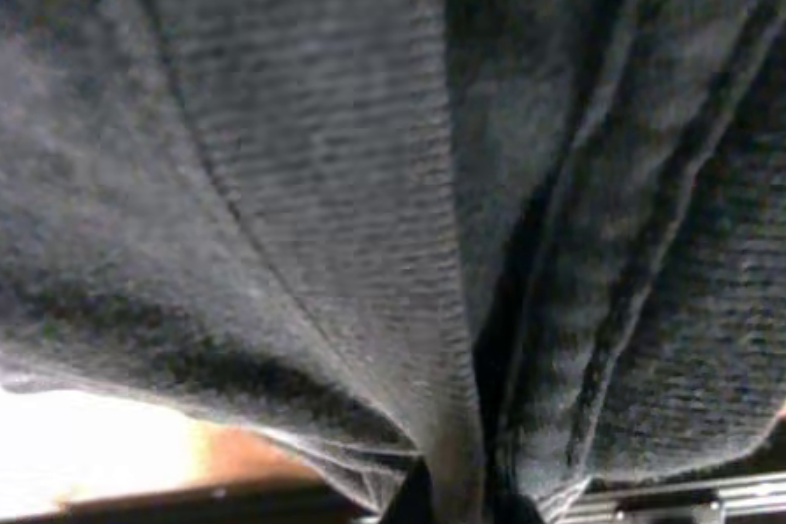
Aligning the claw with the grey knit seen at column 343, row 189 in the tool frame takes 1.3 cm to the left and 5.3 cm up.
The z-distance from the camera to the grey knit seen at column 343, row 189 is 6.5 cm.
